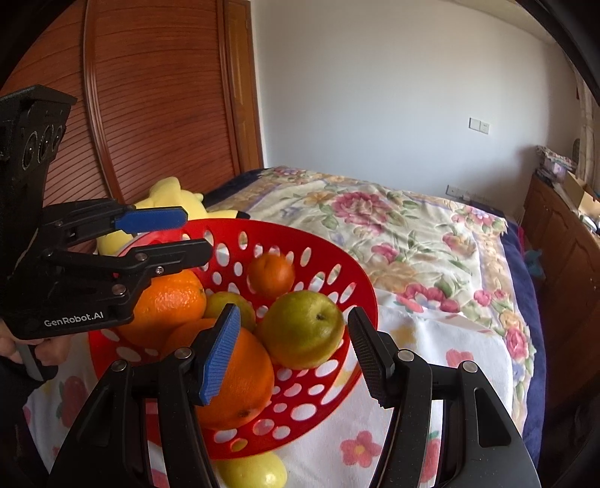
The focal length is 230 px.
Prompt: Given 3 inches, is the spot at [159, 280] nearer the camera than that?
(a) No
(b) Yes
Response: (a)

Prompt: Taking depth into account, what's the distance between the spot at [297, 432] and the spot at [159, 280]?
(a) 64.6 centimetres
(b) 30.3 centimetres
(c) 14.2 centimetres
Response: (c)

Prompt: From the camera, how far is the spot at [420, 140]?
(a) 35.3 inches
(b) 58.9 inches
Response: (b)

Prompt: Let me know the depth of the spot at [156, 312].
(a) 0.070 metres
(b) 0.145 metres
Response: (b)

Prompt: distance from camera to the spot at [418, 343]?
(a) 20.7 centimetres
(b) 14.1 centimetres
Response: (a)

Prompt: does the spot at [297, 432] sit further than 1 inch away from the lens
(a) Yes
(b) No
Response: (a)

